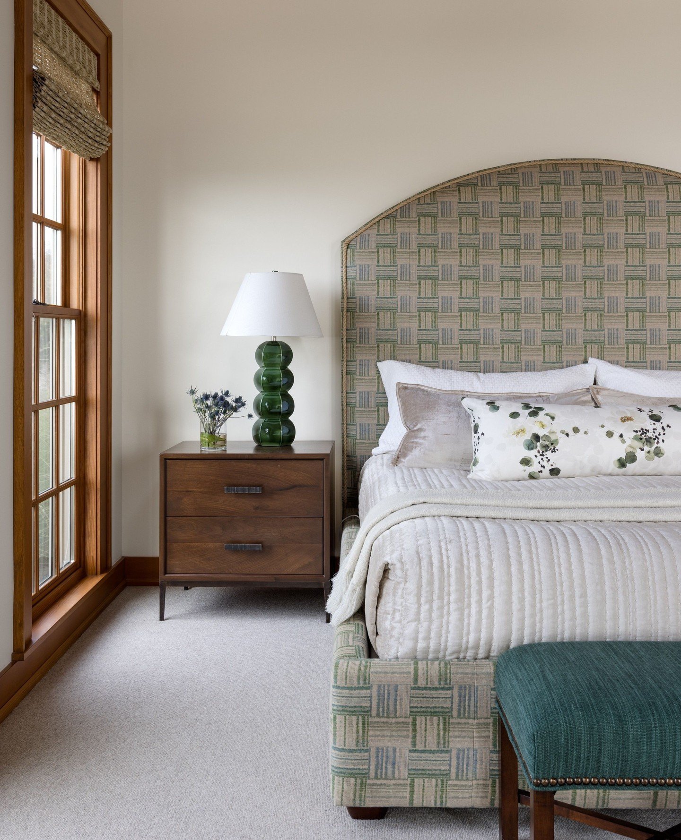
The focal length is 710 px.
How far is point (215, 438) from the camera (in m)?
3.020
